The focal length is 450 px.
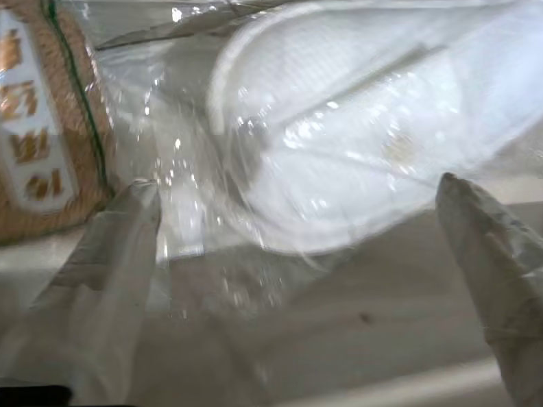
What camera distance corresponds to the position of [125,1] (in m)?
0.231

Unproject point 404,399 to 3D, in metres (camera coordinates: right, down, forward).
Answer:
(0.060, 0.089, 0.200)

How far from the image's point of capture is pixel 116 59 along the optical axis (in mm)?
225

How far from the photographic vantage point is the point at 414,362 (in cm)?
22.0

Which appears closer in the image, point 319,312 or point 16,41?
point 16,41

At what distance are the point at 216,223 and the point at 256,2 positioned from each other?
12.7 centimetres

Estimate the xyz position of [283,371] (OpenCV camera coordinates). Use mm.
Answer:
(5, 79, 208)

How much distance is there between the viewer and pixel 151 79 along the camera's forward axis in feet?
0.752

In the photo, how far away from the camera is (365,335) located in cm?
23.3

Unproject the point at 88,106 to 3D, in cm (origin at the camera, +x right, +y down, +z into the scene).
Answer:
(-7.9, -4.2, 19.2)

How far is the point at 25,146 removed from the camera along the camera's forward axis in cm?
17.5

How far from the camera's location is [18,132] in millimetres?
172

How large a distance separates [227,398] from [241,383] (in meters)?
0.010

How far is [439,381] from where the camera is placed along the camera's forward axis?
0.691 feet

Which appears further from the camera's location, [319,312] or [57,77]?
[319,312]

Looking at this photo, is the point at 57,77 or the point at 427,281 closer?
the point at 57,77

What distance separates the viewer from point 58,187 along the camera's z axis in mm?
189

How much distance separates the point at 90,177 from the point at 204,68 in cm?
8.2

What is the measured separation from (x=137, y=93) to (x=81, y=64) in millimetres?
43

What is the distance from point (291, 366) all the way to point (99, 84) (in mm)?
157

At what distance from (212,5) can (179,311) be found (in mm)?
169
